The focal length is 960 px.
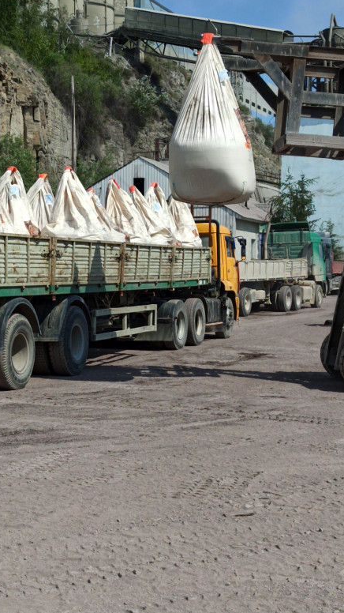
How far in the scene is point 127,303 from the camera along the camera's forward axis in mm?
17108

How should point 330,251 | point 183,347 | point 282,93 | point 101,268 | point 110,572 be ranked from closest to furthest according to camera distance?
point 110,572 → point 282,93 → point 101,268 → point 183,347 → point 330,251

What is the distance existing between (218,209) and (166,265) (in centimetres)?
3306

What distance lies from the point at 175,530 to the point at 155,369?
9403 millimetres

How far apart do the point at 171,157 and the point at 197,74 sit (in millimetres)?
1125

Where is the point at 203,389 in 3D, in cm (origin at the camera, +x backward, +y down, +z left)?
(-1291, 112, -42)

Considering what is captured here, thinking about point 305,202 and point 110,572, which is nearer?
point 110,572

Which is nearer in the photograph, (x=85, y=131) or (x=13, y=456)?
(x=13, y=456)

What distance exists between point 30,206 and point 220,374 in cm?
423

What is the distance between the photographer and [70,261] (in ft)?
47.2

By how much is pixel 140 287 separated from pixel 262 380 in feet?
12.9

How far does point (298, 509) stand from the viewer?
6.79 meters

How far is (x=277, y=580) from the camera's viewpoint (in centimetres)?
526

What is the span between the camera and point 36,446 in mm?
8887

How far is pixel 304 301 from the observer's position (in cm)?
3773

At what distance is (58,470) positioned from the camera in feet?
25.9

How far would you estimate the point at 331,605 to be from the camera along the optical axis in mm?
4887

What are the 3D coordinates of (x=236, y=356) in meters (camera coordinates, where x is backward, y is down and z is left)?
(-17.58, 0.91, -1.16)

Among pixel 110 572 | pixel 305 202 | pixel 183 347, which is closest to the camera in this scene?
pixel 110 572

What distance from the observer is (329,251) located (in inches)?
1784

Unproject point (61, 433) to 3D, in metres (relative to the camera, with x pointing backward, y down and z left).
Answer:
(-9.60, 1.28, 1.12)

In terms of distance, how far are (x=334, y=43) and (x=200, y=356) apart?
20.0 ft

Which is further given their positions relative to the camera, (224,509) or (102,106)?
(102,106)
